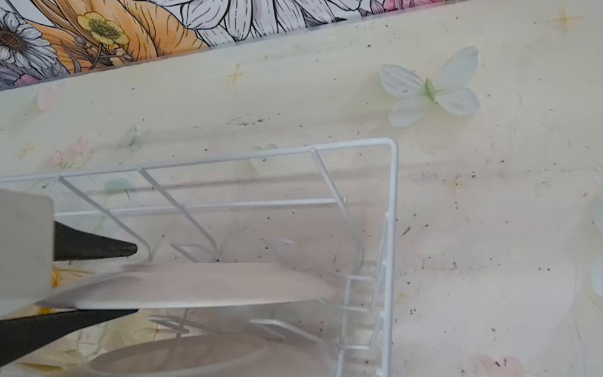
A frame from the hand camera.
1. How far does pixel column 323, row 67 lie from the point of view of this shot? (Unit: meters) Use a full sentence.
Measured from the camera, pixel column 323, row 67 is 0.470 m away.
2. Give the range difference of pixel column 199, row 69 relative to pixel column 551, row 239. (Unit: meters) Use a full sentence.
Subtracting the depth of pixel column 551, row 239 from that of pixel column 199, row 69 gives 0.284 m.
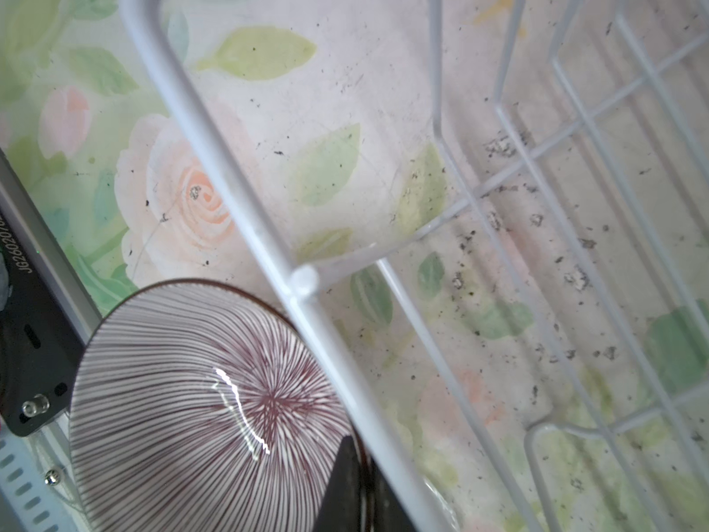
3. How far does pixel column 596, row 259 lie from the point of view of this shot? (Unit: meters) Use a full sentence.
Measured from the camera, pixel column 596, row 259 is 0.137 m away.
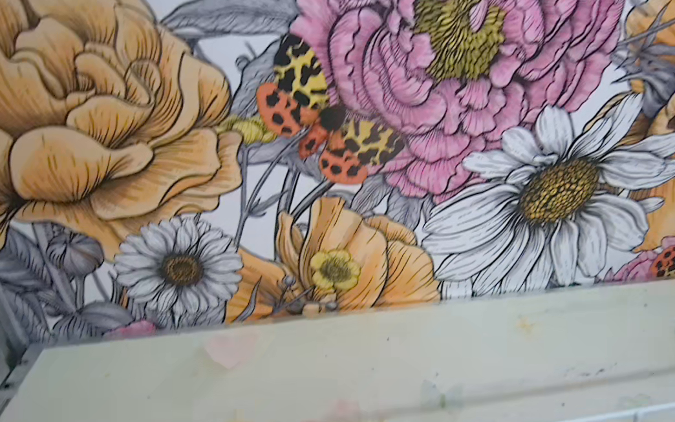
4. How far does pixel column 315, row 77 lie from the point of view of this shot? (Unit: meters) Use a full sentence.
Measured from the camera, pixel column 315, row 77 is 0.429 m away.
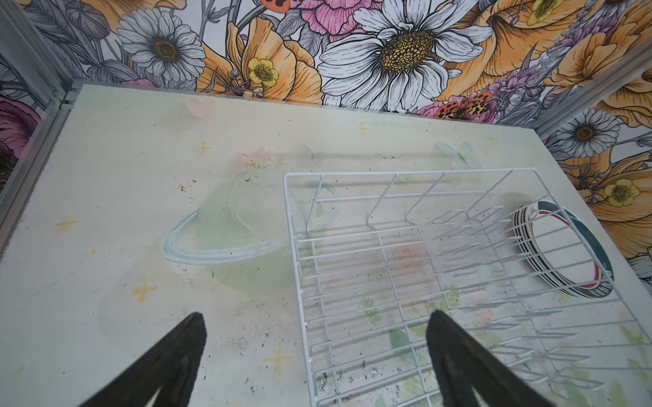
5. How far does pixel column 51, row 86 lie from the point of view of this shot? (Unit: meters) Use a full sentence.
Measured from the camera, pixel column 51, row 86 is 0.393 m away.
